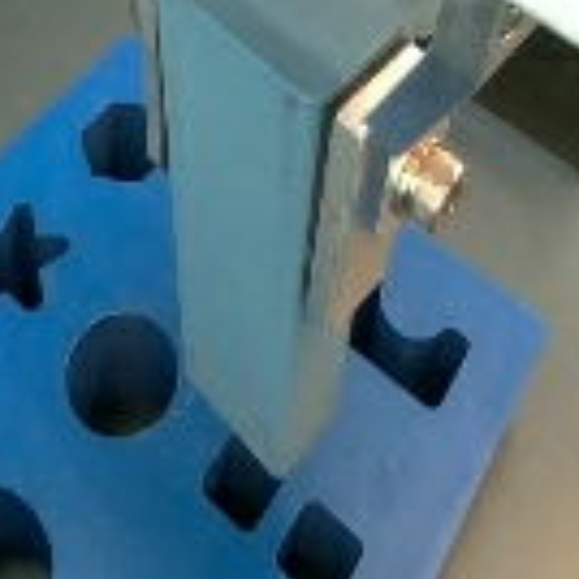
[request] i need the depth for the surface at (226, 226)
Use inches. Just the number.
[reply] 5.7
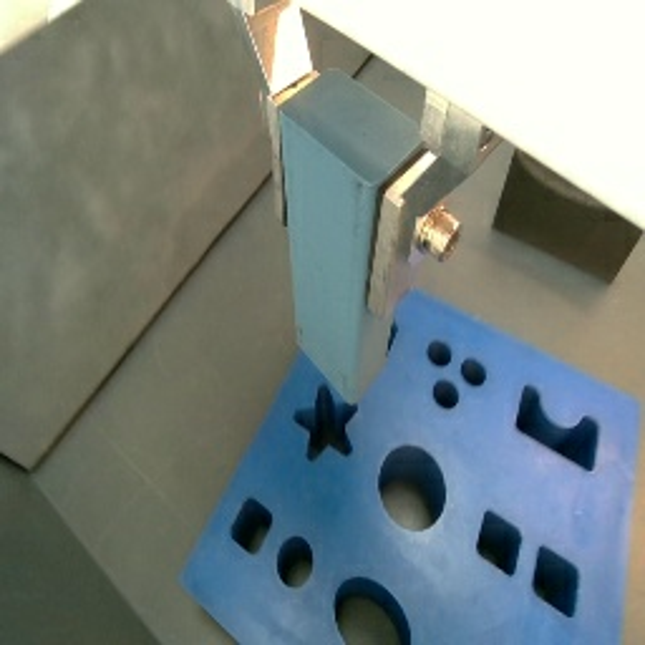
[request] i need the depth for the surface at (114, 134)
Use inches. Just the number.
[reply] 14.9
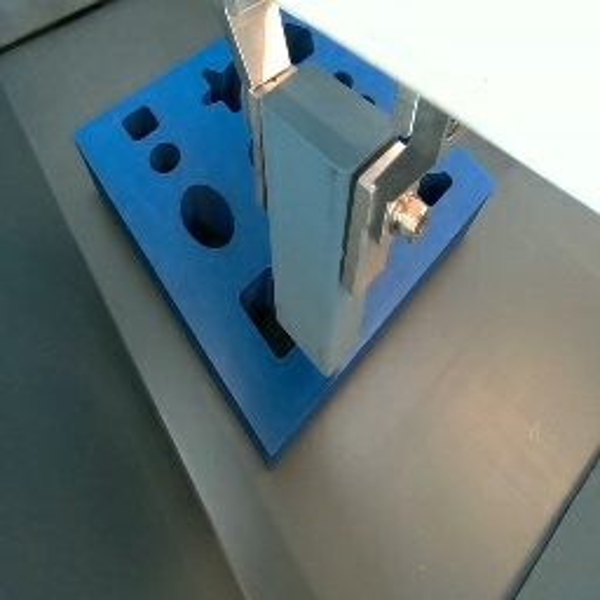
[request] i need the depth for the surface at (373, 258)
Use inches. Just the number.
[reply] 5.0
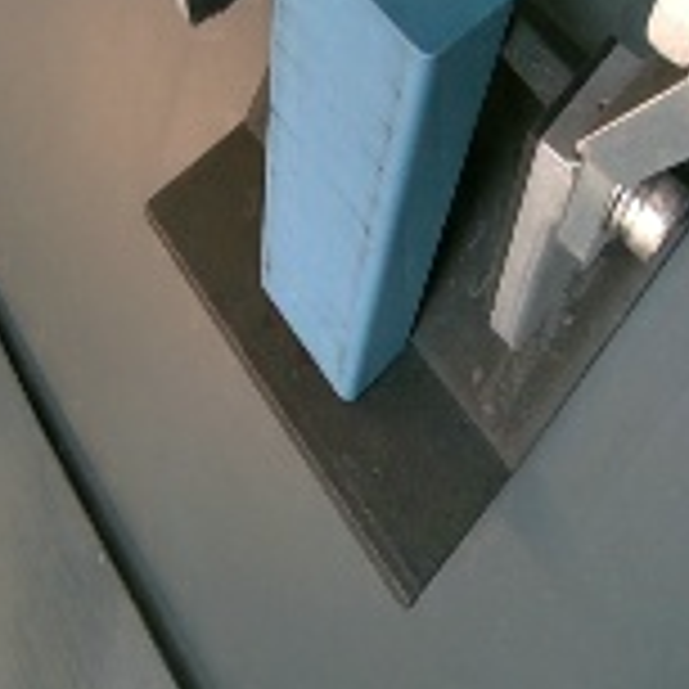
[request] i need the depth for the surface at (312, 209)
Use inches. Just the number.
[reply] 6.5
